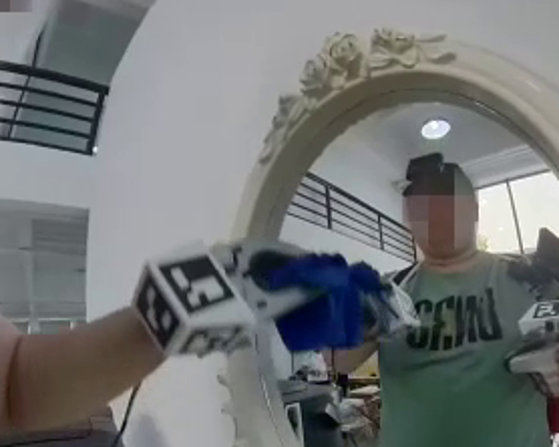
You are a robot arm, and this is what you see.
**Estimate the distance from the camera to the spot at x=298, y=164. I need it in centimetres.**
about 46.0 cm

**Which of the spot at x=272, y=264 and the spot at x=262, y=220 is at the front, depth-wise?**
the spot at x=272, y=264

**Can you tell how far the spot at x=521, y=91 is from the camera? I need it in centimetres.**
about 23.1 cm

